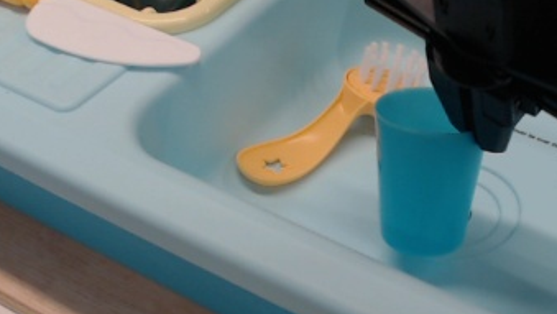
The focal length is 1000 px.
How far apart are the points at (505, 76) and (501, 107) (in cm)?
1.2
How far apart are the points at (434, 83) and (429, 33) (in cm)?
2.5
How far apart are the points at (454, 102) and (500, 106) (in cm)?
3.0
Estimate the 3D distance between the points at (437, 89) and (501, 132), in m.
0.027
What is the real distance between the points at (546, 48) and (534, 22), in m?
0.008
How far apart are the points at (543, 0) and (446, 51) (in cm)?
4.1
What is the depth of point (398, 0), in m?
0.326
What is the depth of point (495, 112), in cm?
32.0
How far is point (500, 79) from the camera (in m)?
0.306
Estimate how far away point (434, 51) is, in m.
0.315
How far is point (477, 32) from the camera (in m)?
0.289
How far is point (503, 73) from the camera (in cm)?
30.6
